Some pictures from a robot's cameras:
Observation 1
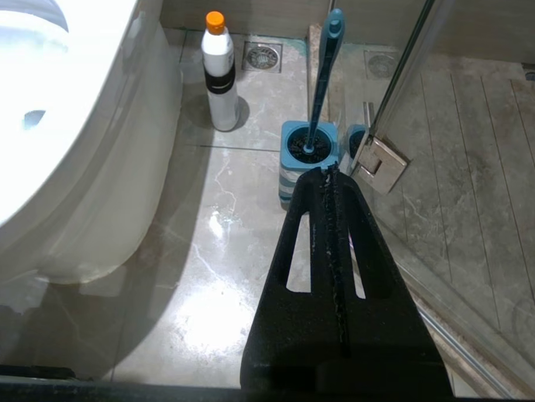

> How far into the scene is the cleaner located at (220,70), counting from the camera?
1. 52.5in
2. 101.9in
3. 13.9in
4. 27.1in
4.
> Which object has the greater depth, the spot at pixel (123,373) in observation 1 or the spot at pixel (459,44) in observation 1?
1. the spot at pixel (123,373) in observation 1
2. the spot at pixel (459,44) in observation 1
1.
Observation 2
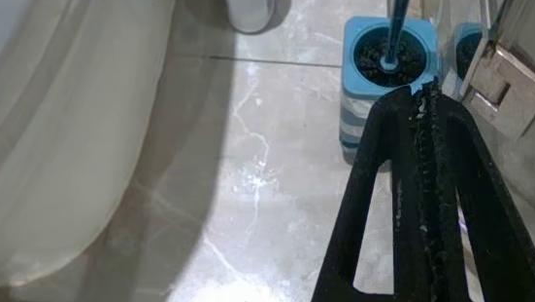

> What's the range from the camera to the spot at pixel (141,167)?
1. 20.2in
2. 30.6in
2.
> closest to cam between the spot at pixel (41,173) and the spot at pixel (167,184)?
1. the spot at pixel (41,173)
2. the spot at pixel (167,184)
1.
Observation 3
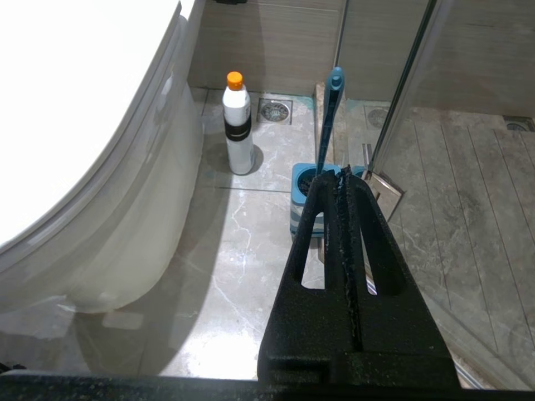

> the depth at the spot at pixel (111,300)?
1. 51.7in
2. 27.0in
2.
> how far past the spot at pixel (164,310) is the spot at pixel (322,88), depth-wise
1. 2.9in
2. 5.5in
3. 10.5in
3.
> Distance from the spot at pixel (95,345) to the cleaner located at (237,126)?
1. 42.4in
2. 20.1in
2.
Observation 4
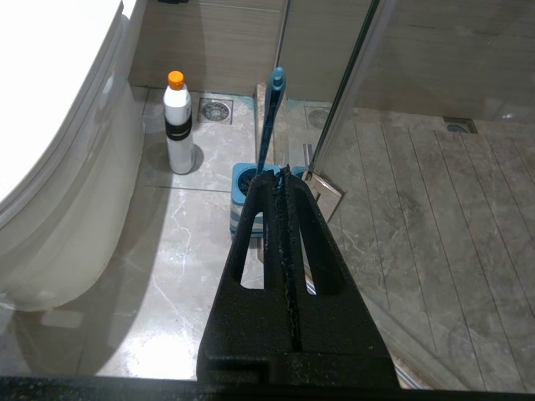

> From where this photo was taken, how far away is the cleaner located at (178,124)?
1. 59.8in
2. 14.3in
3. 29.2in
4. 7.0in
3.
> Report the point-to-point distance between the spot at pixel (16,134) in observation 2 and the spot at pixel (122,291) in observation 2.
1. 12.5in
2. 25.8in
1.
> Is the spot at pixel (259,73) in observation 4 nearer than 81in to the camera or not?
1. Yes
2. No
1.
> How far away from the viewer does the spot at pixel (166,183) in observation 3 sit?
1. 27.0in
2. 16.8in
1.
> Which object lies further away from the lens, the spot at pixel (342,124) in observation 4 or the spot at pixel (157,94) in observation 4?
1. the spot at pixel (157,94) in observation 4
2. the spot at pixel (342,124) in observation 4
1.
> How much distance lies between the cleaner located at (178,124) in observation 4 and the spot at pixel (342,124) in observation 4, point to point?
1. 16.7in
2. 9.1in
1.
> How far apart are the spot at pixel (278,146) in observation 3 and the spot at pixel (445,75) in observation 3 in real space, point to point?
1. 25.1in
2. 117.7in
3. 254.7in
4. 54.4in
1.
